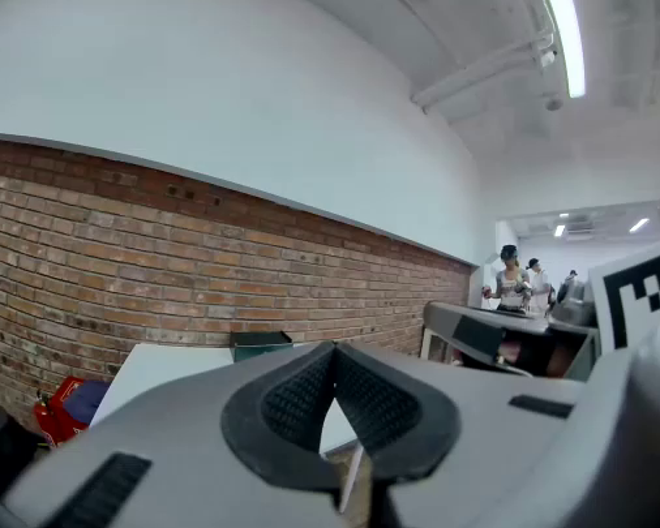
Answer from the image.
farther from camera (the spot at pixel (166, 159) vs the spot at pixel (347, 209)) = The spot at pixel (347, 209).
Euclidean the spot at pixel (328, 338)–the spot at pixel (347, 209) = 727 millimeters.
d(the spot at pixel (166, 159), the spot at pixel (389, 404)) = 865 millimeters.
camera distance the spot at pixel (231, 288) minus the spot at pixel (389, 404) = 744 millimeters.
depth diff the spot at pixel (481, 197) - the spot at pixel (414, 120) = 1063 millimeters.
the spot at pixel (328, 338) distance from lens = 1104 millimeters.
